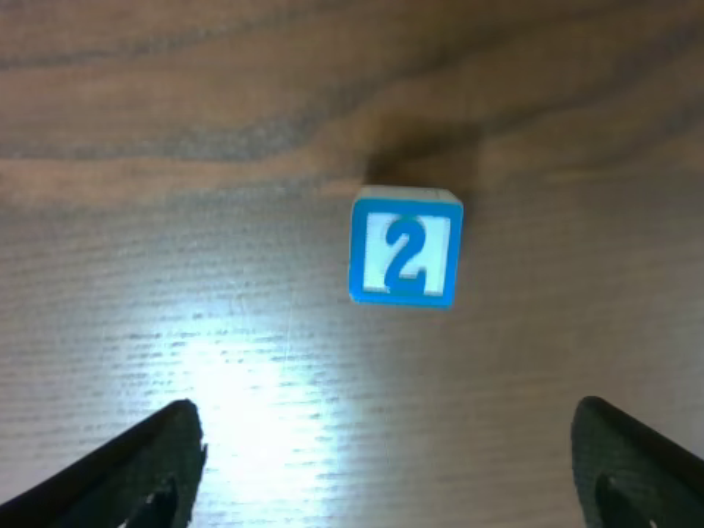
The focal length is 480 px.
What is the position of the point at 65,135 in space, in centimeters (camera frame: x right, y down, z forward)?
(-9.2, -4.1, 15.7)

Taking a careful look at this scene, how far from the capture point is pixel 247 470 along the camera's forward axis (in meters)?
0.186

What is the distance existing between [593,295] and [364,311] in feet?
0.259

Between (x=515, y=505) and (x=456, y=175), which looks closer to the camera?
(x=456, y=175)

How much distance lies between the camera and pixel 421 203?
4.92 inches

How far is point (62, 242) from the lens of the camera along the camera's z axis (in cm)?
16.7

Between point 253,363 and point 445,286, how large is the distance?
81 mm

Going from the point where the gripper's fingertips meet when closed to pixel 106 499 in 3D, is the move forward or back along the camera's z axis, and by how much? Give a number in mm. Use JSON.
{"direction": "back", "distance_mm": 24}

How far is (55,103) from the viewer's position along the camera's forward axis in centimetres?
15.5

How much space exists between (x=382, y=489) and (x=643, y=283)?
0.402ft

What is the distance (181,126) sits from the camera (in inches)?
6.07

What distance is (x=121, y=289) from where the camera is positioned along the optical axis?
17.0 cm

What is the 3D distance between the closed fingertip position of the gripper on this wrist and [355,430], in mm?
88

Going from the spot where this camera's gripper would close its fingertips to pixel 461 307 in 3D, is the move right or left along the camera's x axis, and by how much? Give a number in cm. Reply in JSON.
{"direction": "right", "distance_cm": 3.3}

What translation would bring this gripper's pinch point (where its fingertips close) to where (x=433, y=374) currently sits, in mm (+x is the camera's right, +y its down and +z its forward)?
(24, 6, 76)

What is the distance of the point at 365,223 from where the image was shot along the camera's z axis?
0.127 meters

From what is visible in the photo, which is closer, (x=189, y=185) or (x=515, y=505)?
(x=189, y=185)

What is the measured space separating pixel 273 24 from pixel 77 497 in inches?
5.15

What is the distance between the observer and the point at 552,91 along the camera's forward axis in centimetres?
14.3

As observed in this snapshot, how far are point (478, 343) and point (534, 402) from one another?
32 millimetres

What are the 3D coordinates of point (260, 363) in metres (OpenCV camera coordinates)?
(-0.033, 0.036, 0.174)

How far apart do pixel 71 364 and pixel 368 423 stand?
0.364 ft

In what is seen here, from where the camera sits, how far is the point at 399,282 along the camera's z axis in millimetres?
131

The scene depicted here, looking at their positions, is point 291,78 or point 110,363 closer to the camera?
point 291,78

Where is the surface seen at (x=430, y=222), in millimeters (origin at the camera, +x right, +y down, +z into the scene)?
(21, -11, 125)
